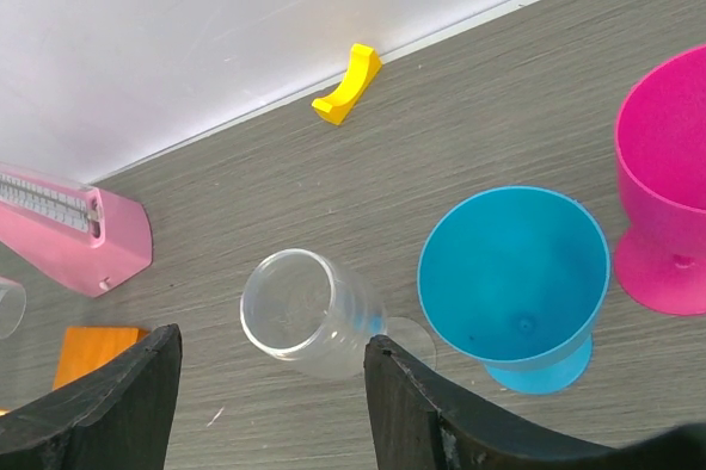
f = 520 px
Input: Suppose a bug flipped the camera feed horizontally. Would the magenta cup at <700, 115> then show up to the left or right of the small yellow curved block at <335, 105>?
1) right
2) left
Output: 2
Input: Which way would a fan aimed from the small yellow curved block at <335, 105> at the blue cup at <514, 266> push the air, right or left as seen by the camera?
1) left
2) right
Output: 2
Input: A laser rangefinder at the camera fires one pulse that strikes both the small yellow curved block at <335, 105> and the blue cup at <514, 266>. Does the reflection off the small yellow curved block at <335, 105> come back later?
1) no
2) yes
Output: 2
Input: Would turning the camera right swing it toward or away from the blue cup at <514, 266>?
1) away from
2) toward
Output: 2
